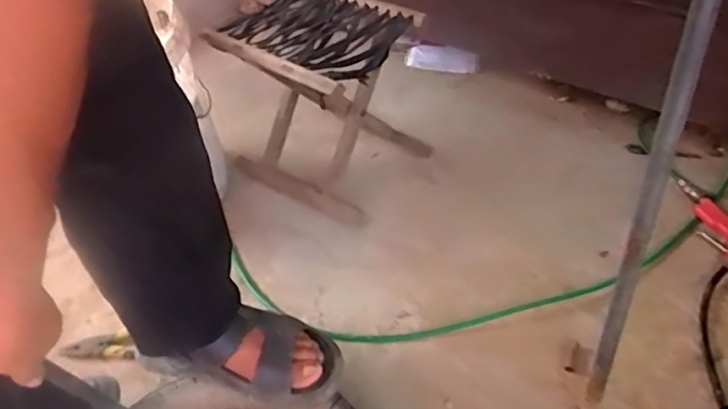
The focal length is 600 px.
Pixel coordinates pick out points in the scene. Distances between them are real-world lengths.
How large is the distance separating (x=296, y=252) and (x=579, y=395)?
48.6 cm

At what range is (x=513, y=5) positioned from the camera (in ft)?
3.63

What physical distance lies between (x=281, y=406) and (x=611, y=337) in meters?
0.40

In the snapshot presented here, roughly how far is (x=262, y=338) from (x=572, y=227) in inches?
23.63

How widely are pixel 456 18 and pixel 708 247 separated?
63.8cm

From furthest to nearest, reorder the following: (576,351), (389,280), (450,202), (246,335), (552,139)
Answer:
1. (552,139)
2. (450,202)
3. (389,280)
4. (576,351)
5. (246,335)

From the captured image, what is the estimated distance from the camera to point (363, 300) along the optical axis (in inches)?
37.47

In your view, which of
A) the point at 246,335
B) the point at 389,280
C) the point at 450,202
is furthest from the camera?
the point at 450,202

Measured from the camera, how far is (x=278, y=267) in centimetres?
100.8

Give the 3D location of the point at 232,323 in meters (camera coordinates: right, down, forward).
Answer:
(-0.163, 0.146, 0.741)

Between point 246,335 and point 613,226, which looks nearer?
point 246,335

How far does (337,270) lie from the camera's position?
99.3 cm

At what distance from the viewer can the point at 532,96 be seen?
1314 mm

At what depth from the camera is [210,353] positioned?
75.4cm

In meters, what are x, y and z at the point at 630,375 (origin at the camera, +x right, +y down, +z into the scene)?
(0.358, 0.230, 0.817)

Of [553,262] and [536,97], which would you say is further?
[536,97]

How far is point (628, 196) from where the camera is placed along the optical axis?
3.516ft

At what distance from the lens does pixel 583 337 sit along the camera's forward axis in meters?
0.87

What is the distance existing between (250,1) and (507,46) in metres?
0.88

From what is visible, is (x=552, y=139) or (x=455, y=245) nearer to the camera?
(x=455, y=245)

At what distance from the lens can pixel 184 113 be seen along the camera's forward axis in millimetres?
504

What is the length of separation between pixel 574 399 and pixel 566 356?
5.8 centimetres

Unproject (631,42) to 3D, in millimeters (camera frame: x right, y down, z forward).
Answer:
(435, -264, 980)
